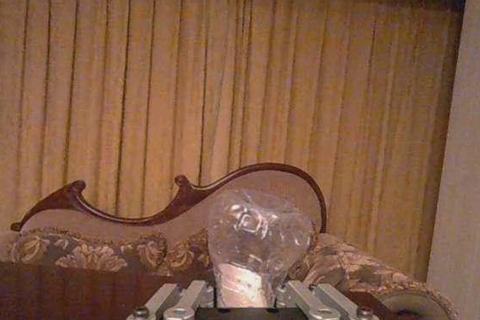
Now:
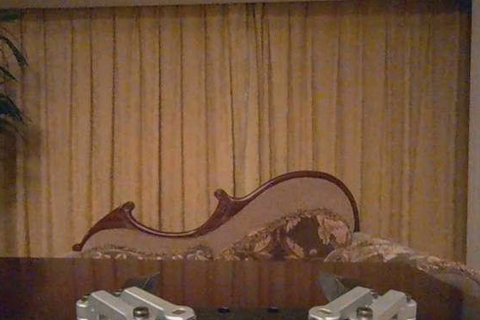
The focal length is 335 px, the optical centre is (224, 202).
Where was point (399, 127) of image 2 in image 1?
[377, 125]
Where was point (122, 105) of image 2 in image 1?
[82, 71]
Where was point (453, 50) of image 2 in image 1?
[440, 50]
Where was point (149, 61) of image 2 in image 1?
[117, 24]
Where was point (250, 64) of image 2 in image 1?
[228, 40]
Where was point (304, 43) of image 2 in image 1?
[288, 23]
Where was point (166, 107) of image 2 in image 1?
[131, 78]
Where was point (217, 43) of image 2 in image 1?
[194, 13]
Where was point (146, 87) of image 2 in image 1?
[111, 53]
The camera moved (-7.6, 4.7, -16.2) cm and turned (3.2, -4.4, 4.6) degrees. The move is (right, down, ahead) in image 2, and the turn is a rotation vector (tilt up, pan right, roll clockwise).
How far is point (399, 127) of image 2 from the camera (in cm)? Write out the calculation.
In image 1: (377, 125)
Lens distortion: small
With the camera's turn undone = (377, 125) rotated by (-3.2, 4.4, -4.6) degrees = (401, 129)
Parallax in x = 401 - 399 = 2 px, too small to triangulate
Depth ≈ 246.1 cm
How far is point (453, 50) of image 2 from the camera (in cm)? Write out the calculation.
In image 1: (440, 50)
Lens distortion: small
With the camera's turn undone = (440, 50) rotated by (-3.2, 4.4, -4.6) degrees = (459, 47)
Parallax in x = 459 - 453 = 6 px, too small to triangulate
Depth ≈ 241.8 cm
